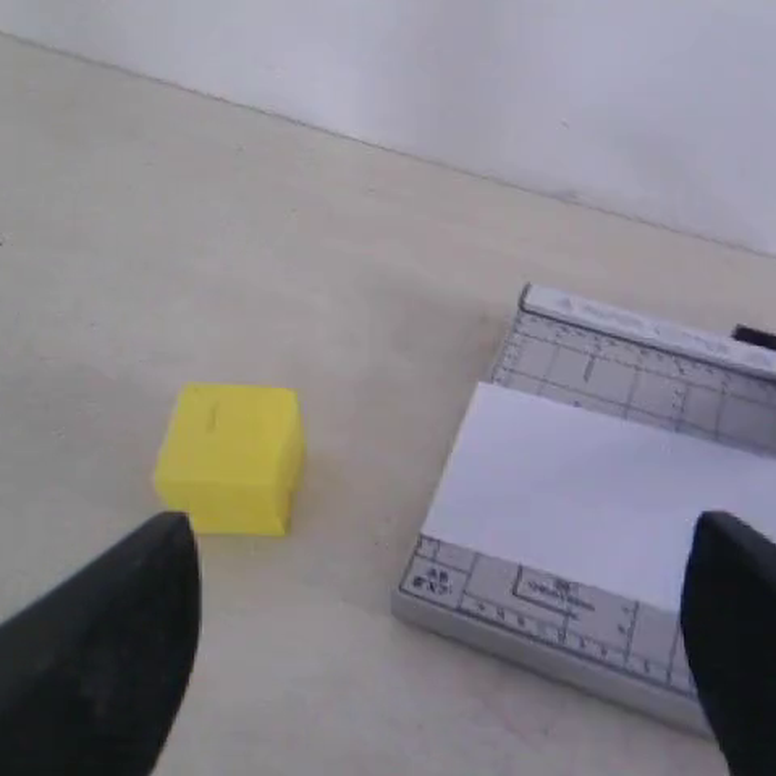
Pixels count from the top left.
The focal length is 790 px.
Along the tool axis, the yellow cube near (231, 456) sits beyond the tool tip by 0.266 m.
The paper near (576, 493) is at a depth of 0.424 m.
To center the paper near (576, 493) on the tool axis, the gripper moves 0.071 m to the right and 0.146 m down.
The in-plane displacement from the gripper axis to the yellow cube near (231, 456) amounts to 0.108 m to the left and 0.121 m down.
